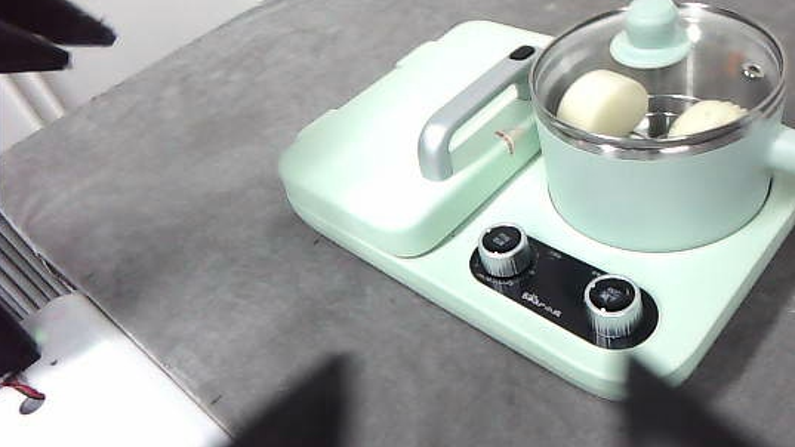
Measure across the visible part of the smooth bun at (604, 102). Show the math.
Physical span ≈ 5.5 cm
Edges: (568, 89), (641, 116)
Span in pixels = sqrt((641 - 568)^2 + (116 - 89)^2) = 78 px
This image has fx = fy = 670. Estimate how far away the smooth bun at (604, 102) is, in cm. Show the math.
Depth = focal length * physical span / span in pixels = 670 * 5.5 / 78 = 47.2 cm
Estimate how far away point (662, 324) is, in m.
0.390
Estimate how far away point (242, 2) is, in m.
1.634
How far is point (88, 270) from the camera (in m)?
0.614
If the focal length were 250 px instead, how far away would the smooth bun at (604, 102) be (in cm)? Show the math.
Depth = focal length * physical span / span in pixels = 250 * 5.5 / 78 = 17.6 cm
